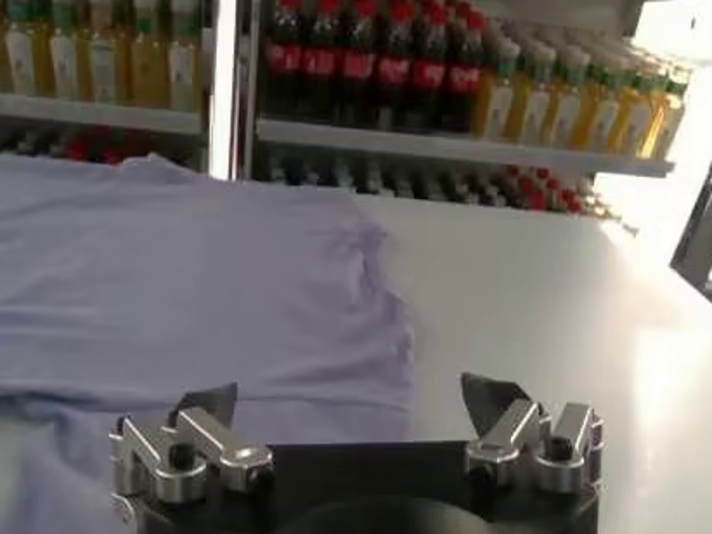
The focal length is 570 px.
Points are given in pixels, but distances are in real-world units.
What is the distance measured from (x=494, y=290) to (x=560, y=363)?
3.89 inches

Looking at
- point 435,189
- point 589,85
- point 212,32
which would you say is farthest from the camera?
point 435,189

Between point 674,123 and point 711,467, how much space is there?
106.3cm

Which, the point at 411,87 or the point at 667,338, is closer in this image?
the point at 667,338

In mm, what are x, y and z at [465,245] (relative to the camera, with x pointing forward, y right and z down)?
(562, 106, -21)

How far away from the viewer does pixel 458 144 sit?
3.784 feet

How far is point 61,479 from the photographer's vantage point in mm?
267

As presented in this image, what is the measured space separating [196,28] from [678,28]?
1057 mm

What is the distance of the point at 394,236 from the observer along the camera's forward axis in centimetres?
55.7

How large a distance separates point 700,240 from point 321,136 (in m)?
0.779

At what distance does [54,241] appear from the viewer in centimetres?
45.8

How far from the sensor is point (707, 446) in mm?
356

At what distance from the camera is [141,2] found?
1.027m

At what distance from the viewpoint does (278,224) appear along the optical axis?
0.543 meters

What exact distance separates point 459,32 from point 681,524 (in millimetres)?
987

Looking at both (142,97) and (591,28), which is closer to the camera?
(142,97)

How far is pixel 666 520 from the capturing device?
0.302m

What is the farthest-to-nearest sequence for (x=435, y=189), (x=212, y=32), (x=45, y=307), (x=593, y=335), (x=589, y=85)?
1. (x=435, y=189)
2. (x=589, y=85)
3. (x=212, y=32)
4. (x=593, y=335)
5. (x=45, y=307)

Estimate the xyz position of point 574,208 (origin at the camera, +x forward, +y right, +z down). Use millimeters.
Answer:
(1264, 479, -128)

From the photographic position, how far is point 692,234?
1.178 m

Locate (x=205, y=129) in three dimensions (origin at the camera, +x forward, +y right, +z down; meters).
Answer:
(1.055, -0.284, -0.259)

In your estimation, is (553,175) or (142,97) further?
(553,175)

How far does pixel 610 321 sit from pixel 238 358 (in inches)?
12.03
